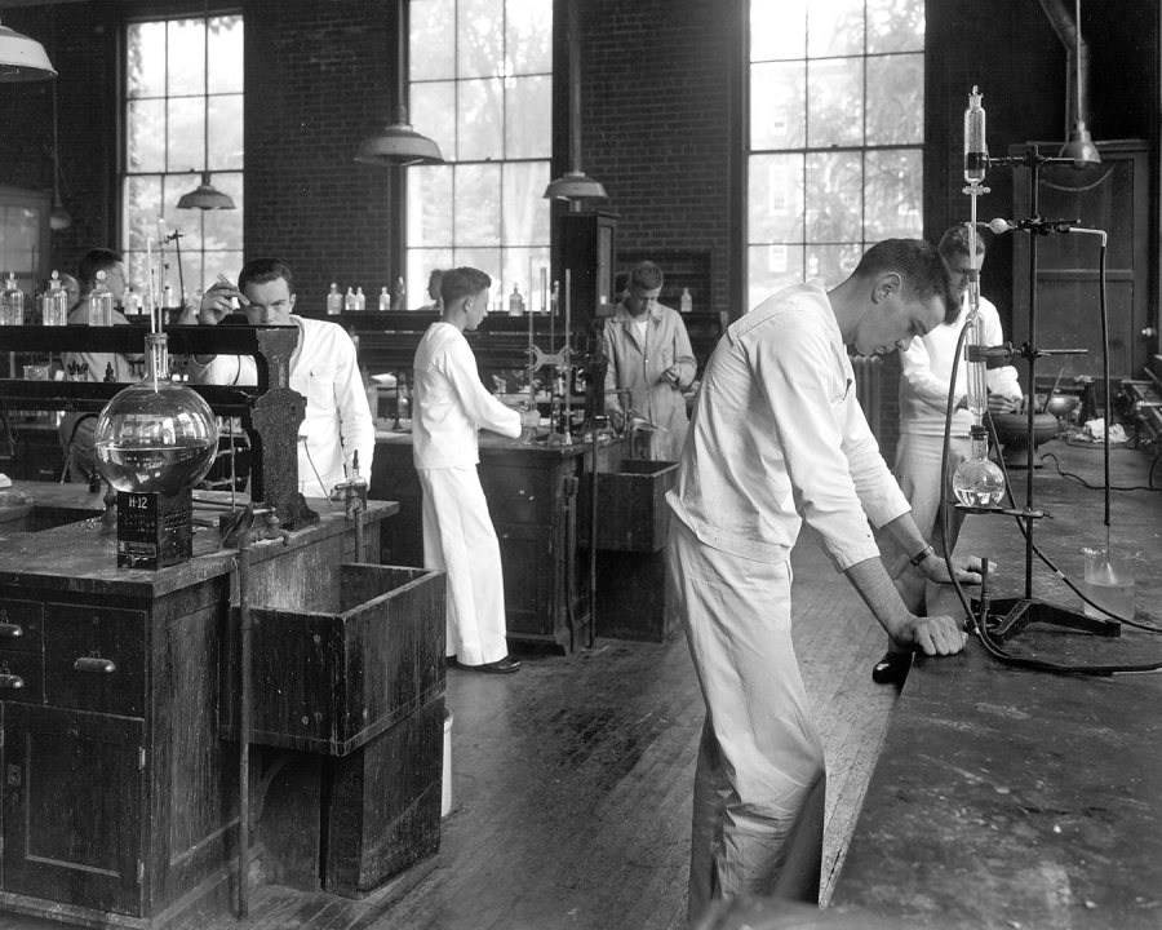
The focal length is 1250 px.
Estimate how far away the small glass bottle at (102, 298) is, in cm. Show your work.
Edges: (102, 269), (100, 326)
Real size ≈ 23.2 cm
Size in the image = √((102 - 100)² + (326 - 269)²) = 57 px
Distance from the camera = focal length · real size / size in the image = 1250 · 23.2 / 57 = 508.8 cm
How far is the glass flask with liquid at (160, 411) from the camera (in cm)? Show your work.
Edges: (156, 332), (156, 493)
Real size ≈ 34.6 cm
Size in the image = 493 - 332 = 161 px
Distance from the camera = focal length · real size / size in the image = 1250 · 34.6 / 161 = 268.6 cm
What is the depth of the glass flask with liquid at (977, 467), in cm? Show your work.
Edges: (978, 425), (978, 509)
Real size ≈ 15.9 cm
Size in the image = 509 - 425 = 84 px
Distance from the camera = focal length · real size / size in the image = 1250 · 15.9 / 84 = 236.6 cm
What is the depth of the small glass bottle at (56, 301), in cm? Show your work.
Edges: (54, 271), (54, 326)
Real size ≈ 23.3 cm
Size in the image = 326 - 271 = 55 px
Distance from the camera = focal length · real size / size in the image = 1250 · 23.3 / 55 = 529.5 cm
